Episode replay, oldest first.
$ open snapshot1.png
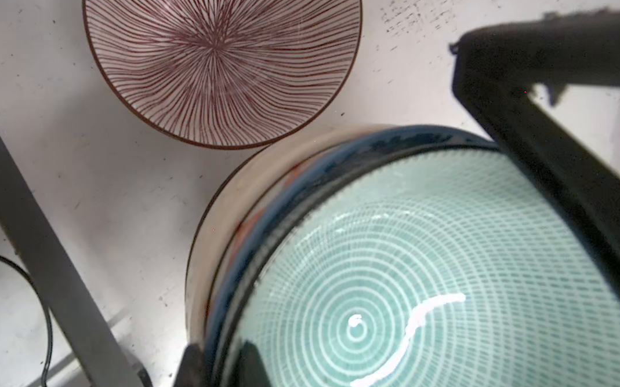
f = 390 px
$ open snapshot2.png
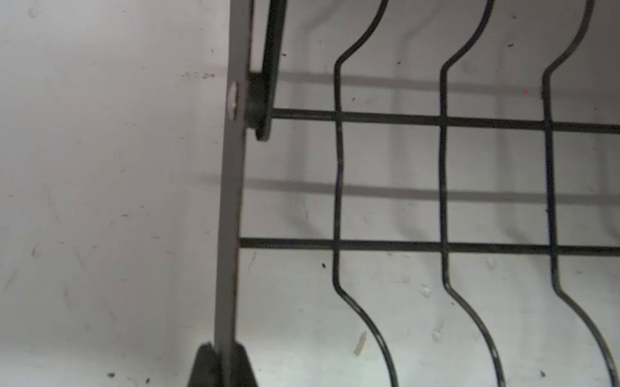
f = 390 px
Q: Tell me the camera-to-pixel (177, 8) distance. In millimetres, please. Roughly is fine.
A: About 134 mm from the camera.
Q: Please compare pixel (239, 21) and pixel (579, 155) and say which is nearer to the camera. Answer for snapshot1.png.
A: Should be pixel (579, 155).
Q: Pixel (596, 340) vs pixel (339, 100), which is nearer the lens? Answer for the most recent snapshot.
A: Pixel (339, 100) is closer.
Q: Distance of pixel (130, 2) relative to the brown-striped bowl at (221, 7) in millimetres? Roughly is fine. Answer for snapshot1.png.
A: 49 mm
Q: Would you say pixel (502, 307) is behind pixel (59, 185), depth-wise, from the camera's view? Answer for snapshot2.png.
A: Yes
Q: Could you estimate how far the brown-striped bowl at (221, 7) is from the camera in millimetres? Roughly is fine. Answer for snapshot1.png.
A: Depth: 189 mm.
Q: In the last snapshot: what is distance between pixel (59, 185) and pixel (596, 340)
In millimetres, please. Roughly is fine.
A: The distance is about 193 mm.
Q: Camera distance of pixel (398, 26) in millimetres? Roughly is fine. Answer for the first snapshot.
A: Somewhere near 237 mm.
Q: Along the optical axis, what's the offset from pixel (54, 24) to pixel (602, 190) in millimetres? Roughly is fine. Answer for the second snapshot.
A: Around 48 mm, I think.
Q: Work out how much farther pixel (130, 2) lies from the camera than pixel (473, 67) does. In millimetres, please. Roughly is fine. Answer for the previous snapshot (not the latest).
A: About 67 mm further away.
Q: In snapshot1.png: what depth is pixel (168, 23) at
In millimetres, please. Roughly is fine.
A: 178 mm, roughly.
